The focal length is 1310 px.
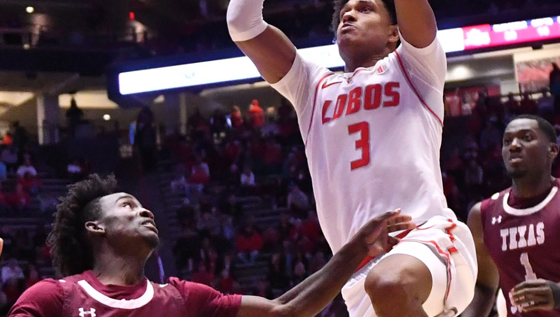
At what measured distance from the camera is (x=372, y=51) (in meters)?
5.62

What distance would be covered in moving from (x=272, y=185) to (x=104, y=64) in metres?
7.79

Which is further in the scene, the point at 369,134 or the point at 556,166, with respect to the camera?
the point at 556,166

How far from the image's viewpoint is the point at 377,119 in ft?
17.5

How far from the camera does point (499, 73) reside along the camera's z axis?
31.1 m

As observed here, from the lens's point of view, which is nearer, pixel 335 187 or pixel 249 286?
pixel 335 187

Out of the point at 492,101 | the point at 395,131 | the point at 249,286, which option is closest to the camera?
the point at 395,131

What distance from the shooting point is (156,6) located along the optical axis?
32.5 m

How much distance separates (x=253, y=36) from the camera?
560 centimetres

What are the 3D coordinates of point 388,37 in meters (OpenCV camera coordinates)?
(0.47, -0.53, 5.68)

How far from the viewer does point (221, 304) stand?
4939 millimetres

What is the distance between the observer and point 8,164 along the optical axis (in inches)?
1077

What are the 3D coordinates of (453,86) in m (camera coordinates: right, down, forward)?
(4.06, -1.69, 30.50)

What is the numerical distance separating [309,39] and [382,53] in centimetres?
2187

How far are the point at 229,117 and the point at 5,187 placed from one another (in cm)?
558

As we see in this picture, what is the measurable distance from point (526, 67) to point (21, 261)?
13.6m

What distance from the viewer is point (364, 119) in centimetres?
535

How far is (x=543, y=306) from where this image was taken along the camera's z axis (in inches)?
211

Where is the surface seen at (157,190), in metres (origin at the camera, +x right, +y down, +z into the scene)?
(-2.54, 0.67, 27.50)

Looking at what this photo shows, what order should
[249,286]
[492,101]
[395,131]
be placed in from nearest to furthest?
[395,131], [249,286], [492,101]

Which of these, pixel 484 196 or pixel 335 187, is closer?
pixel 335 187

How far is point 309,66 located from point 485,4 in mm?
21918

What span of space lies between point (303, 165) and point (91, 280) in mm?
21202
